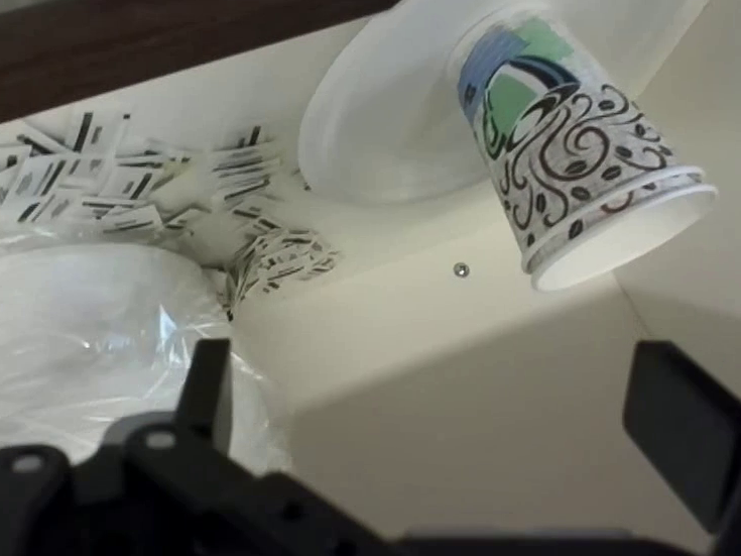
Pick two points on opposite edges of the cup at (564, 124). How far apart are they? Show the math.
Physical size ≈ 12.8 cm
Endpoints: (508, 15), (634, 257)
Apparent size = √((634 − 508)² + (257 − 15)²) = 273 px
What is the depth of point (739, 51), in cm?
41.9
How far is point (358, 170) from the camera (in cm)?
42.4
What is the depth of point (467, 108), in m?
0.36
